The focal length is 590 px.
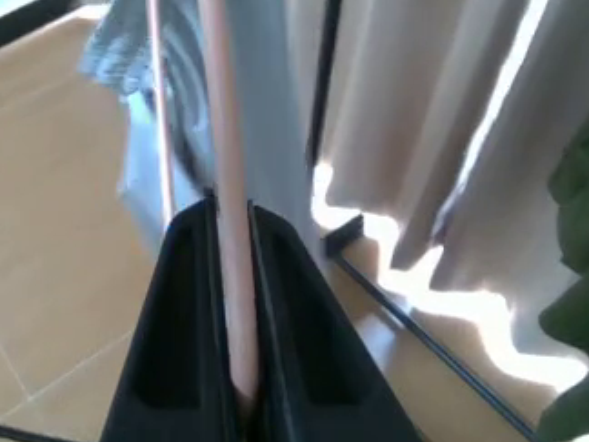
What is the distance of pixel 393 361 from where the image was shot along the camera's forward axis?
1.135 meters

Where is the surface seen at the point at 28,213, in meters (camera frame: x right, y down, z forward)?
(-0.644, -0.019, 1.353)

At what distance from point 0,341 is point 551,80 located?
1085 mm

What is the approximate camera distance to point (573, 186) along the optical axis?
0.784 m

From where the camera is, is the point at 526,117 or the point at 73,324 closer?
the point at 526,117

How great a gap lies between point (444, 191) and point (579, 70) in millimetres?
306

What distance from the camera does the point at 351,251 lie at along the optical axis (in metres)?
1.249

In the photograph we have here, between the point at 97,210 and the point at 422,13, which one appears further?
the point at 97,210

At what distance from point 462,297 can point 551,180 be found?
0.352 meters

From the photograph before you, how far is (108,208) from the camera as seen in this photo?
1.363m

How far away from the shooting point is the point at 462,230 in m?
1.008

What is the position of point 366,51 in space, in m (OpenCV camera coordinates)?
(0.100, -0.246, 0.909)

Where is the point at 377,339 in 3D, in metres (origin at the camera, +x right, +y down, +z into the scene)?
(0.152, 0.226, 1.161)

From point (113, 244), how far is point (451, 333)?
0.728m

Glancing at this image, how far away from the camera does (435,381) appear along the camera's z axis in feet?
3.650

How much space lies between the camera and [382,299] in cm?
119.0

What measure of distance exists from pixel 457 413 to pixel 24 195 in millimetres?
1075

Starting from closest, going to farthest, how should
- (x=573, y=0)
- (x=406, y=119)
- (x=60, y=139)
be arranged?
1. (x=573, y=0)
2. (x=406, y=119)
3. (x=60, y=139)

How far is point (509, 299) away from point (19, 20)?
159.2cm

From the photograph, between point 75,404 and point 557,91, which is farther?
point 75,404

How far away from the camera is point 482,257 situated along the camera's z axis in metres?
1.031

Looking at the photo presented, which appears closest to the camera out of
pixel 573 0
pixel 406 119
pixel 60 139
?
pixel 573 0

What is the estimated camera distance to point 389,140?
1.041m
